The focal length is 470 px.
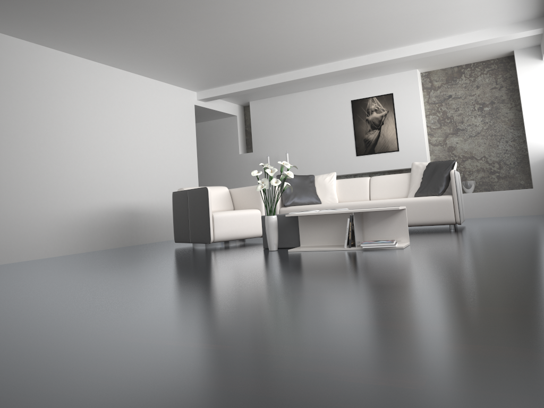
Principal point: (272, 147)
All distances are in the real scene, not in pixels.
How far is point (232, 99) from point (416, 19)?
4.26 m

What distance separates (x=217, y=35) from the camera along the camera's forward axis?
5.68 m

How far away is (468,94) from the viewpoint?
7670mm

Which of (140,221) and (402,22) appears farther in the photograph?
(140,221)

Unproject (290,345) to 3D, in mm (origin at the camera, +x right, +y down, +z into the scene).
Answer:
(51, 552, 1309)

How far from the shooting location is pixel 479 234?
173 inches

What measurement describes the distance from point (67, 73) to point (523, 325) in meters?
5.79

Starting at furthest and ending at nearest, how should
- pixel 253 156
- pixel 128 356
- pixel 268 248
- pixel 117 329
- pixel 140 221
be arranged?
pixel 253 156 → pixel 140 221 → pixel 268 248 → pixel 117 329 → pixel 128 356

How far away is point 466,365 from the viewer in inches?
41.6

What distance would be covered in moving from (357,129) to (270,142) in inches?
69.0

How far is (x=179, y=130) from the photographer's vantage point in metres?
7.73

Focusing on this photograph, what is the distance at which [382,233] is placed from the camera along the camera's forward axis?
155 inches

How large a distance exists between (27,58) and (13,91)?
461mm

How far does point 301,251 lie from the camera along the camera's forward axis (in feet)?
13.0

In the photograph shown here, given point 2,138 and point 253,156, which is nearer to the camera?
point 2,138

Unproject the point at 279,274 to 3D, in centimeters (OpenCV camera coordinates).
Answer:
(4, 73, 270)

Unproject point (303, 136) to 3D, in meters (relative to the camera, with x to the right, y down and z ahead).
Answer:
(0.59, -0.21, 8.69)

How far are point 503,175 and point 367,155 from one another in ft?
7.03

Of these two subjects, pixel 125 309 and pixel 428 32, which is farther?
pixel 428 32

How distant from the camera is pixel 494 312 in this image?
4.92ft

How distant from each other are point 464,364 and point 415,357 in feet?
0.37

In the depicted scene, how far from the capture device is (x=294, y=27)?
5.60 metres

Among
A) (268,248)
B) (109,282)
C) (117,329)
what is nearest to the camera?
(117,329)
